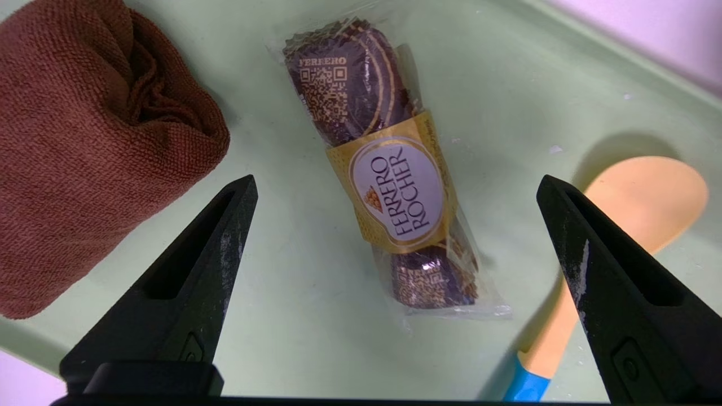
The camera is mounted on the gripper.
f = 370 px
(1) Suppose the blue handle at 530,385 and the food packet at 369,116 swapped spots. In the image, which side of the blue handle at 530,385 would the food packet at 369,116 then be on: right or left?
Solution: right
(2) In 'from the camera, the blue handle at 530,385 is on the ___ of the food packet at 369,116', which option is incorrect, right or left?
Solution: left
